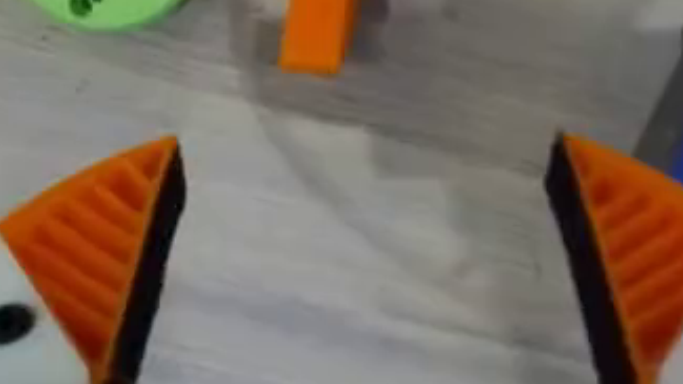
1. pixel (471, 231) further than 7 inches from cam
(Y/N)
Y.
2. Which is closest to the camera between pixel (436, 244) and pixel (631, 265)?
pixel (631, 265)
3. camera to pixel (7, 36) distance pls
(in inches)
13.6
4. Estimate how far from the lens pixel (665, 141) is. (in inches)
13.3
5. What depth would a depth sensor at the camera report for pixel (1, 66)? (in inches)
13.9
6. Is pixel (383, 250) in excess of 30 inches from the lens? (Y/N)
N.
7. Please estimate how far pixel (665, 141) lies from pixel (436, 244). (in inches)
4.5
